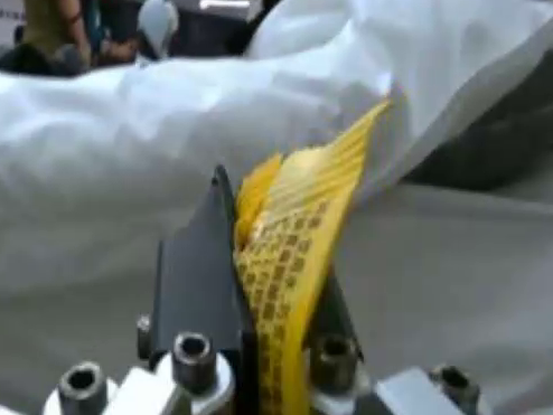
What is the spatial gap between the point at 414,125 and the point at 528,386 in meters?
0.213

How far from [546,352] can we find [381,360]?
0.156 m

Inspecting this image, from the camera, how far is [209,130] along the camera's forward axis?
17.44 inches

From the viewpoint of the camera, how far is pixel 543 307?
1.809ft

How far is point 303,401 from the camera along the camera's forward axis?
95mm

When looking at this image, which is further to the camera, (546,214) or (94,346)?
(546,214)

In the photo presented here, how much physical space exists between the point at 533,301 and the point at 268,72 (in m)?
0.297

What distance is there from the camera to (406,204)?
0.528 m

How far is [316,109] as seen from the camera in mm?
473

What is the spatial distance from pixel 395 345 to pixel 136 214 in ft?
0.844

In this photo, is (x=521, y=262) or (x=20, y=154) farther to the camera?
(x=521, y=262)

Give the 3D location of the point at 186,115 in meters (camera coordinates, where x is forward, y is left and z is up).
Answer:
(0.442, 0.074, 0.056)

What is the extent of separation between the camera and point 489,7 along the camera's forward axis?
0.581m

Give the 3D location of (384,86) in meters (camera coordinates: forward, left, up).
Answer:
(0.498, -0.091, 0.078)

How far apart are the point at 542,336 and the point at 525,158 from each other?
204 millimetres

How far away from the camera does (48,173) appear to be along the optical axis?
399 millimetres

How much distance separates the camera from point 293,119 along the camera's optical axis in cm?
46.5

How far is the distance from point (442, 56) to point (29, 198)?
38.3cm

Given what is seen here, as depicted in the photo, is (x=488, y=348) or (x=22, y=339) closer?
(x=22, y=339)

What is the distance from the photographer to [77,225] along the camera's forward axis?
0.411 metres

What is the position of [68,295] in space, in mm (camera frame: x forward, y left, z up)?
(424, 169, -54)
